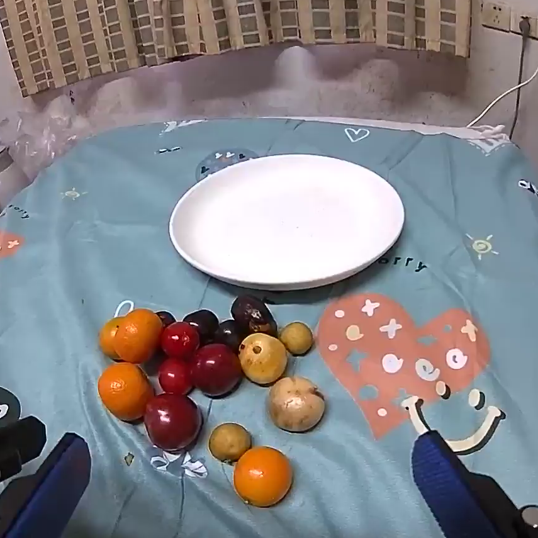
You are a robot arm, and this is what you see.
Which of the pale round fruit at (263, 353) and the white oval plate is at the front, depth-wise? The pale round fruit
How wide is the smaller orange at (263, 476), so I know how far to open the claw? Approximately 3.7 cm
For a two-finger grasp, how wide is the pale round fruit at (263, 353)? Approximately 3.6 cm
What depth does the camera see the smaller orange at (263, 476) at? Approximately 22.6 cm
